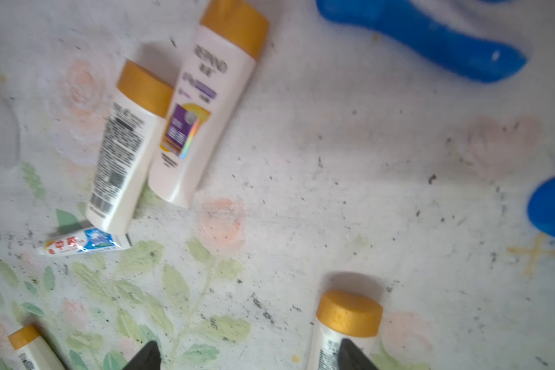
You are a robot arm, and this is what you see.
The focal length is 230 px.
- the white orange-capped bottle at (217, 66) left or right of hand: left
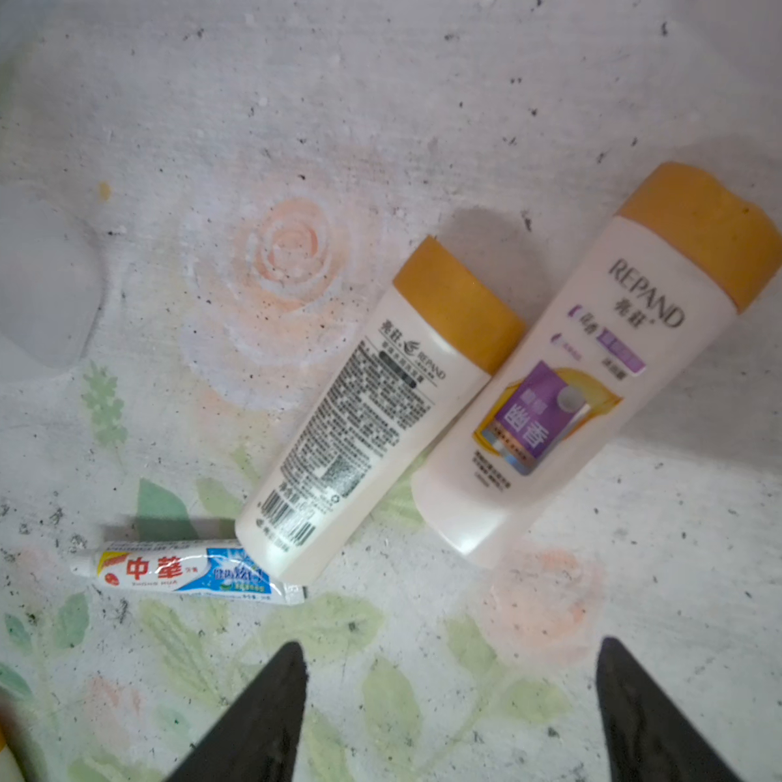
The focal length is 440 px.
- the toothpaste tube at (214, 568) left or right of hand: left
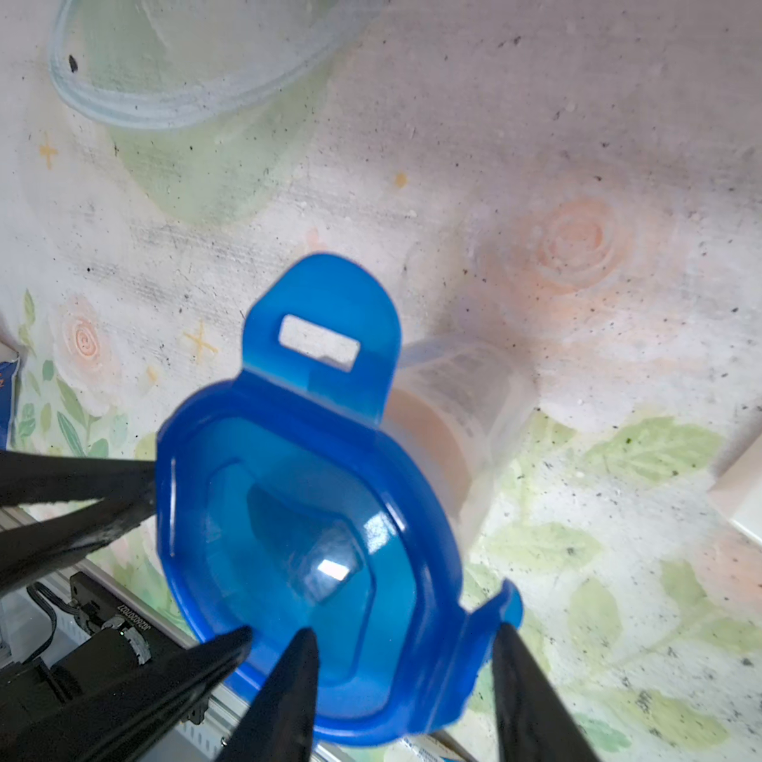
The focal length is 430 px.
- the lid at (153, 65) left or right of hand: left
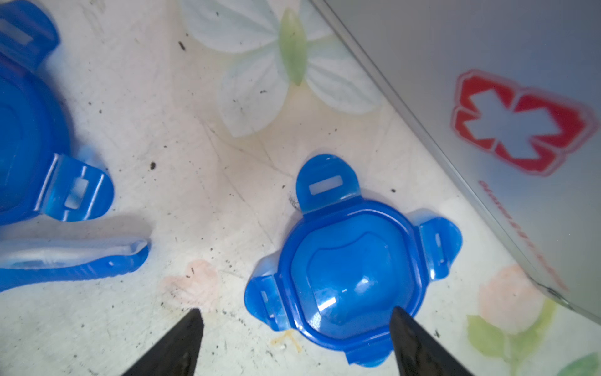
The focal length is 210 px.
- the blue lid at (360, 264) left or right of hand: right
